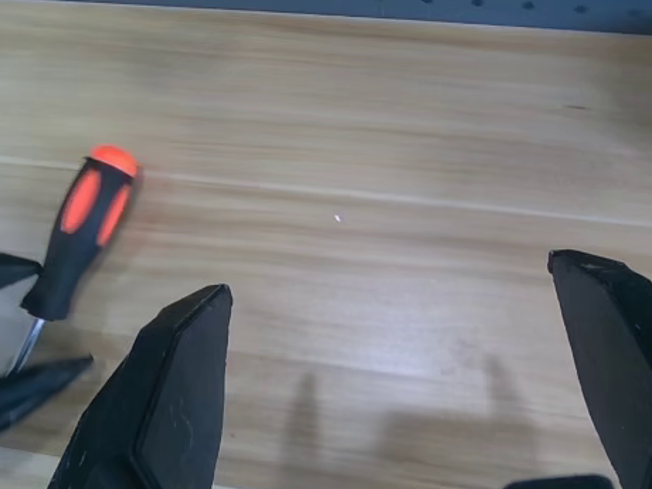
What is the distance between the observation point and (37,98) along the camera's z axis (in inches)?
12.16

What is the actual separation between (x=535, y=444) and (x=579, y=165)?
13.4cm

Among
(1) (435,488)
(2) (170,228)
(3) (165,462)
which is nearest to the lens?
(3) (165,462)

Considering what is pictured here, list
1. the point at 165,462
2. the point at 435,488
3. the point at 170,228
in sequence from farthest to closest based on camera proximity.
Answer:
the point at 170,228, the point at 435,488, the point at 165,462

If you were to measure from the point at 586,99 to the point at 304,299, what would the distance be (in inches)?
6.90

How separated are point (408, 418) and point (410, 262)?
70 mm

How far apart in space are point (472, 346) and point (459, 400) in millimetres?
24

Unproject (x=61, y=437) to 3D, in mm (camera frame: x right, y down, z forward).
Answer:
(-115, 84, 243)

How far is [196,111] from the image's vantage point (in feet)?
0.972

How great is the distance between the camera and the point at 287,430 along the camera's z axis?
237mm

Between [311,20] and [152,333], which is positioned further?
[311,20]

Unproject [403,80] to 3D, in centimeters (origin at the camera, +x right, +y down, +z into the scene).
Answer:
(4.1, -8.6, 29.2)

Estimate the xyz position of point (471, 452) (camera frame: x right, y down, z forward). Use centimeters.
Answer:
(6.1, 8.7, 22.8)

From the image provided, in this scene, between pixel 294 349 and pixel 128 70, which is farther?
pixel 128 70

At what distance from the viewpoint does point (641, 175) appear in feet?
0.870

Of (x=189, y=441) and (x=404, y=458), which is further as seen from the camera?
(x=404, y=458)

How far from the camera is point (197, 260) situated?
0.267 m

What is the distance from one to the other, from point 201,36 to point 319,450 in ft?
0.745

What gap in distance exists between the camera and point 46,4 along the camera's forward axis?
33.1 cm

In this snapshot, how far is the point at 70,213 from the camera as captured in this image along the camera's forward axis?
25.0cm

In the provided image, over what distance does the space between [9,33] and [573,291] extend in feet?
1.123

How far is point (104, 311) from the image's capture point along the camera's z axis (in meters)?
0.262

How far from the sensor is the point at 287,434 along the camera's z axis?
236mm
